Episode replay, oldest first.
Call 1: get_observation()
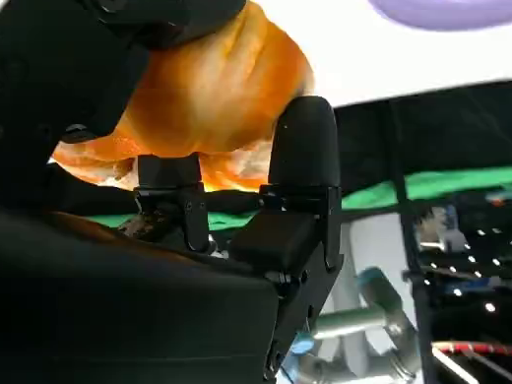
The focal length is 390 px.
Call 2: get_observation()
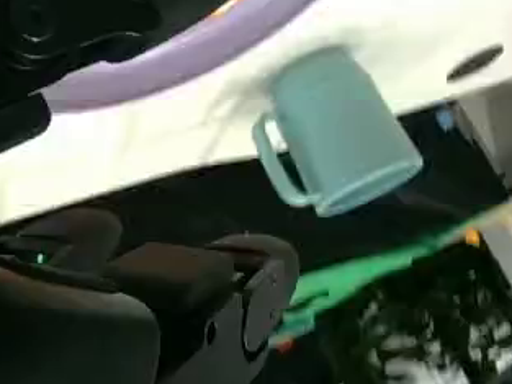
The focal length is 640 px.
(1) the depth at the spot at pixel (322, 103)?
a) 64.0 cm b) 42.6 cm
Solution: b)
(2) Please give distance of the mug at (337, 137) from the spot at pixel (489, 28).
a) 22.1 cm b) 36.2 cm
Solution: a)
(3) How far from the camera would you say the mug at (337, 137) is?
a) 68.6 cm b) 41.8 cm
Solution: b)
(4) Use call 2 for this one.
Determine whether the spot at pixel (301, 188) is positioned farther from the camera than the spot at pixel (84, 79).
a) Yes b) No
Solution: a)
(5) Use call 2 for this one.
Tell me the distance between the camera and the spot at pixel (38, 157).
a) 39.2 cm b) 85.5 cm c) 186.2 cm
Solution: a)
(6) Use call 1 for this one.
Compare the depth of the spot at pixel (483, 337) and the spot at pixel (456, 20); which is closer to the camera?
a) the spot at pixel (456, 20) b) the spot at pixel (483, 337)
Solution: a)
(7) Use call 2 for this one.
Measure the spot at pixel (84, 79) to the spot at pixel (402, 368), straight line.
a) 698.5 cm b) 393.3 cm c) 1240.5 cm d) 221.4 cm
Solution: b)
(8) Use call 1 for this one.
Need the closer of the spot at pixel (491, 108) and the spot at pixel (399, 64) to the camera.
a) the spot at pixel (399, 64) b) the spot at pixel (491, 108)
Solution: a)
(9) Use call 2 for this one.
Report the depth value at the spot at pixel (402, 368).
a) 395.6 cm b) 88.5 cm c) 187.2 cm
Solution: a)
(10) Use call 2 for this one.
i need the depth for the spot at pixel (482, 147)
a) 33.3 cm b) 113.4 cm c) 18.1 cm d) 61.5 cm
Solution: b)
